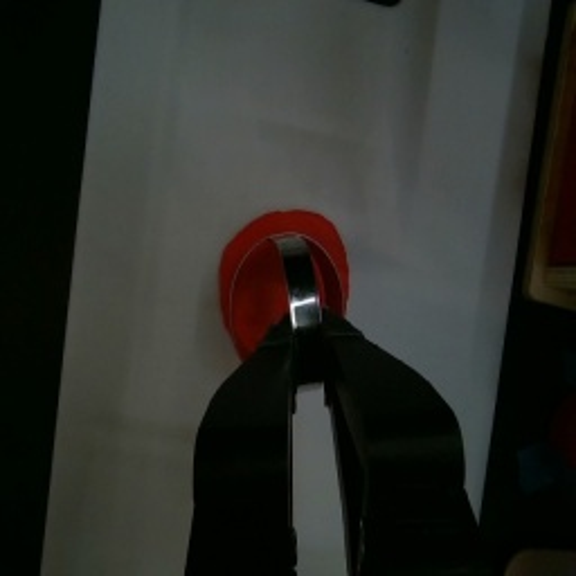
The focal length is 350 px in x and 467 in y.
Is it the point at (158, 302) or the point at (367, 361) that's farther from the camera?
The point at (158, 302).
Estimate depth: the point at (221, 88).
~22.4 centimeters.
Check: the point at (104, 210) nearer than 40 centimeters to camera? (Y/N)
Y.
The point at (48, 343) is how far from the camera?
~21.6 centimeters.
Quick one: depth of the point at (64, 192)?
~21.6 centimeters.
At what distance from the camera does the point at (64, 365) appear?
~21.8 centimeters.
